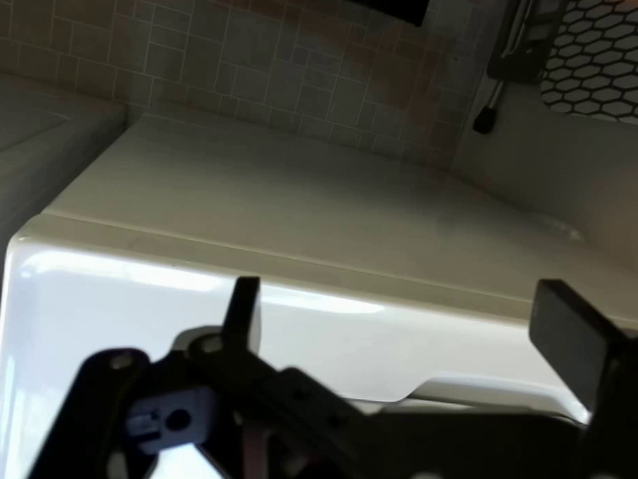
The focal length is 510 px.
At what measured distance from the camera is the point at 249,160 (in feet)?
2.086

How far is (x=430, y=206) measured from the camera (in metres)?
0.662

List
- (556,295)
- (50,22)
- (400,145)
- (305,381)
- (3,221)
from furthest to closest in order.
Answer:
(400,145)
(50,22)
(3,221)
(556,295)
(305,381)

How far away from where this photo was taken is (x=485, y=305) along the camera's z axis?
0.371 meters

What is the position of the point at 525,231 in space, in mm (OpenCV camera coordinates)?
(266, -10, 664)

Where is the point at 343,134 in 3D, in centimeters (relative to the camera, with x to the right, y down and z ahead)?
(4.8, -20.8, 100.4)

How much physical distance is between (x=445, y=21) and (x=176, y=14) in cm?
50.1

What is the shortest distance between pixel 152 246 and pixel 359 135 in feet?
2.480

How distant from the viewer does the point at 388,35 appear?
3.159 feet

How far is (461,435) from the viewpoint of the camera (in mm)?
91

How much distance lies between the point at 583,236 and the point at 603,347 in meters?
0.665

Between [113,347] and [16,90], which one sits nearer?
[113,347]

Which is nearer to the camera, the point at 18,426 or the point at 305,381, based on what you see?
the point at 305,381

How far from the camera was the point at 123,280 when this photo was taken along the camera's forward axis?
292mm

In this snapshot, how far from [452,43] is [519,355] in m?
0.785

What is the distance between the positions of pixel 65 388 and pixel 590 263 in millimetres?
537

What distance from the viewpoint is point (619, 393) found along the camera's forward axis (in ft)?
0.311

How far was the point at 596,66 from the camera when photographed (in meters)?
0.755

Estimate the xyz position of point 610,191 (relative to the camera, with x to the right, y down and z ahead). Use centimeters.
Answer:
(39.2, -6.5, 70.1)

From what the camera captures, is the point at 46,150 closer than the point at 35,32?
Yes

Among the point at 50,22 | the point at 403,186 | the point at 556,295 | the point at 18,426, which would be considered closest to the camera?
the point at 556,295

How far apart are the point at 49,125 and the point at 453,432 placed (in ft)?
2.147

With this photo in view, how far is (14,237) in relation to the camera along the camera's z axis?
276 millimetres
